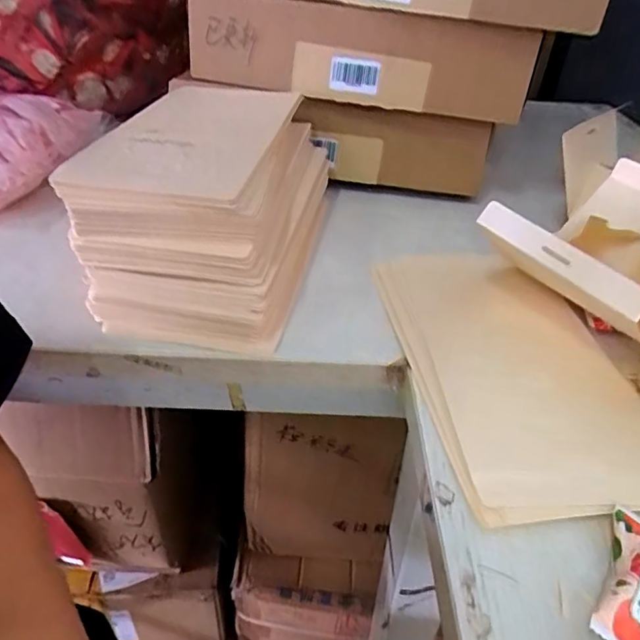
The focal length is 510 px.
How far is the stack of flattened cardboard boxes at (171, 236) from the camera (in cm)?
44.3
